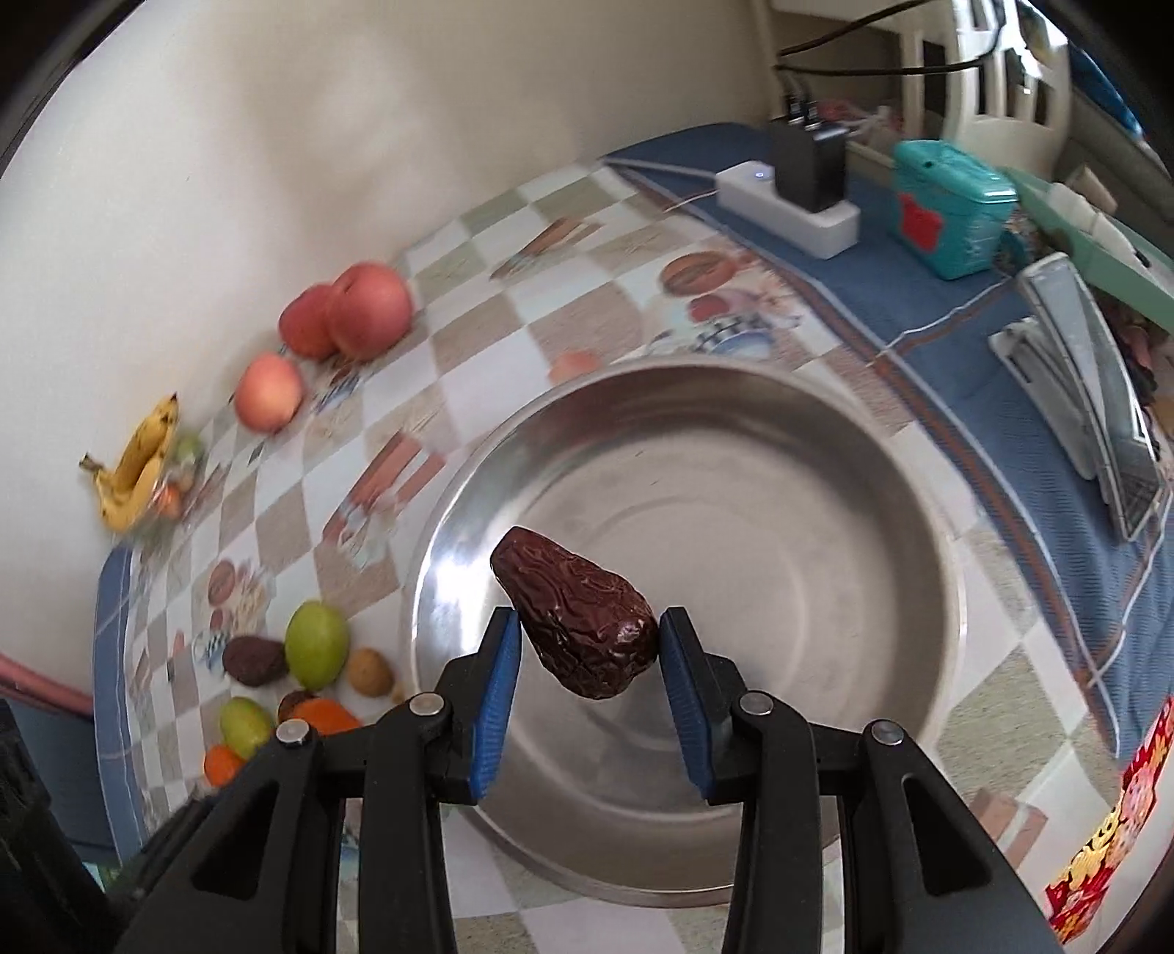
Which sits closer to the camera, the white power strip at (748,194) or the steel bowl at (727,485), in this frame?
steel bowl
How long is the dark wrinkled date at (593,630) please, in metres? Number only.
0.054
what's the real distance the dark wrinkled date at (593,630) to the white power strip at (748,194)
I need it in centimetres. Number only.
32.1
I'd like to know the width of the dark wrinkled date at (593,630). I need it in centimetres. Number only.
2.9
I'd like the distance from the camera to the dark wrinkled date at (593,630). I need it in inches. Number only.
4.4
